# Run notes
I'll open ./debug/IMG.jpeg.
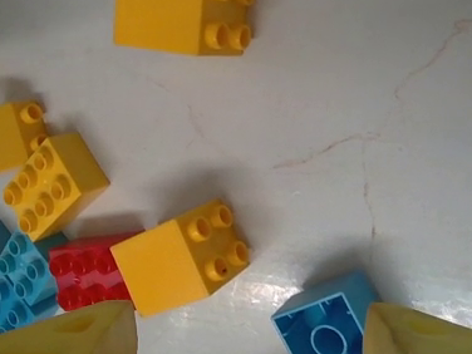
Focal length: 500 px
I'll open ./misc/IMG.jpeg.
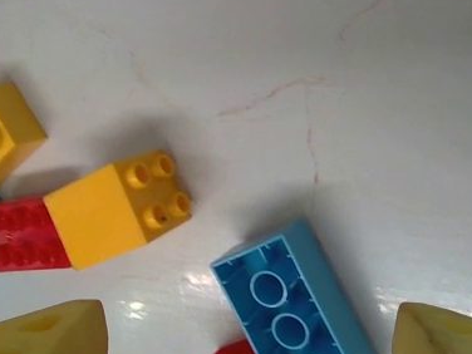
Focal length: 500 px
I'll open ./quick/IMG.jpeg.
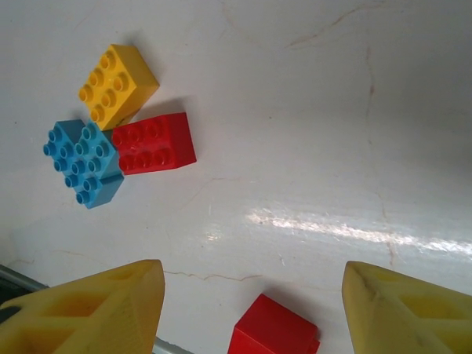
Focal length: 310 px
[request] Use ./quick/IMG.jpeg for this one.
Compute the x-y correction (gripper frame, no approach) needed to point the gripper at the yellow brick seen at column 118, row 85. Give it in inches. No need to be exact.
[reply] 3 in left and 1 in up
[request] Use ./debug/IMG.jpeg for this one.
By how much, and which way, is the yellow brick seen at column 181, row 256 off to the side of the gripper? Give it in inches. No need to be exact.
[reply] 1 in left
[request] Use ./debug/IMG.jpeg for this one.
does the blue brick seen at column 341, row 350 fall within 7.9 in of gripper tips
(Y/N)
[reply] Y
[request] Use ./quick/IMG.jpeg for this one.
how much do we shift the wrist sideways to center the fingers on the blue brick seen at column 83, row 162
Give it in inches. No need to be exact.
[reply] 5 in left
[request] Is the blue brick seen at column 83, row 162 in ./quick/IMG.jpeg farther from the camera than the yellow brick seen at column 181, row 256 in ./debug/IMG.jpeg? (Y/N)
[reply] Y
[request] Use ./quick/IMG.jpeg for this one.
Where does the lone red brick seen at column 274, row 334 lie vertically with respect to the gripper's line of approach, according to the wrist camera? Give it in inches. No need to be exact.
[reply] 3 in down
